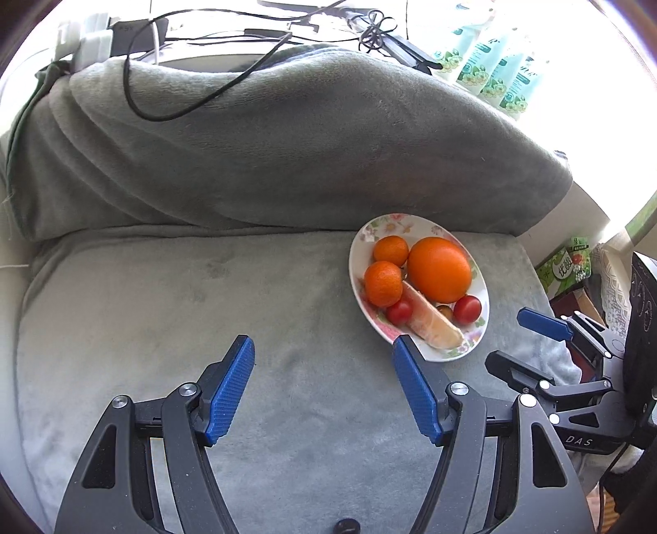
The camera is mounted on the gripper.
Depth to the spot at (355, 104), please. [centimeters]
15.6 cm.
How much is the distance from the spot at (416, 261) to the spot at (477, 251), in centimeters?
17.9 cm.
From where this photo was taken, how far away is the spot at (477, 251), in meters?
0.341 m.
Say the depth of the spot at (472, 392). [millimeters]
68 mm.
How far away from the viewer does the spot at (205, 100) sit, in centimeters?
11.4 cm.
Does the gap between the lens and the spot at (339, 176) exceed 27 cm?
No.
